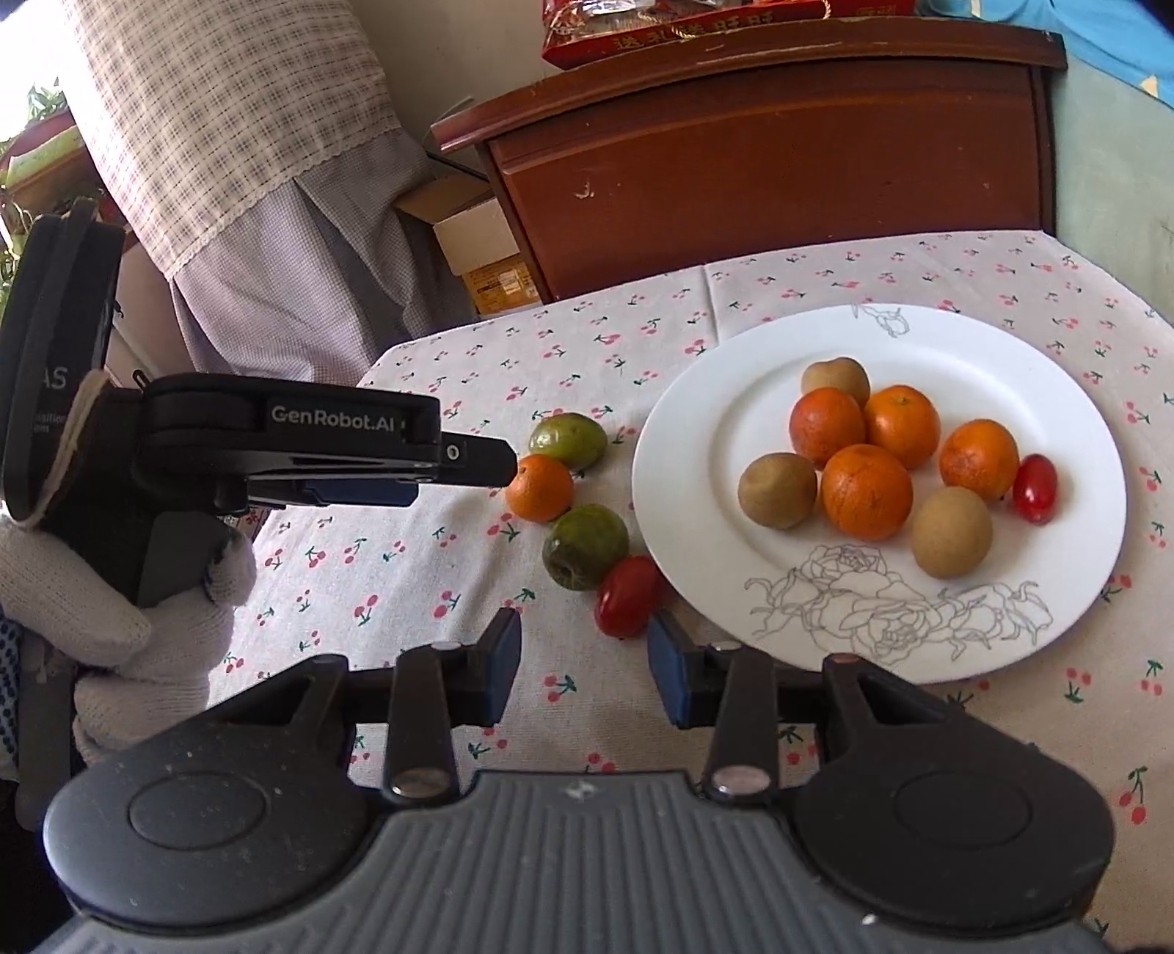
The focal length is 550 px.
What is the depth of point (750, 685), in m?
0.08
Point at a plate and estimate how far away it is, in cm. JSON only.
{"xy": [800, 594], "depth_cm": 15.9}
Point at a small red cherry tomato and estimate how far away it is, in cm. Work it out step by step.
Pixel: (633, 588)
Edges: (606, 634), (651, 559)
Size in pixels = sqrt((651 - 606)^2 + (634 - 559)^2) = 87 px
Physical size ≈ 3.0 cm
Depth = focal length * physical size / size in pixels = 550 * 3.0 / 87 = 19.0 cm
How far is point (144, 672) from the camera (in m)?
0.11
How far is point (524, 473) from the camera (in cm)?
22.9
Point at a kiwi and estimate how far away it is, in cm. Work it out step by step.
Pixel: (780, 485)
Edges: (773, 527), (782, 452)
Size in pixels = sqrt((782 - 773)^2 + (527 - 452)^2) = 76 px
Physical size ≈ 2.6 cm
Depth = focal length * physical size / size in pixels = 550 * 2.6 / 76 = 18.8 cm
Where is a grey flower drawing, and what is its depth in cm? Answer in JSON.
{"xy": [845, 601], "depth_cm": 15.1}
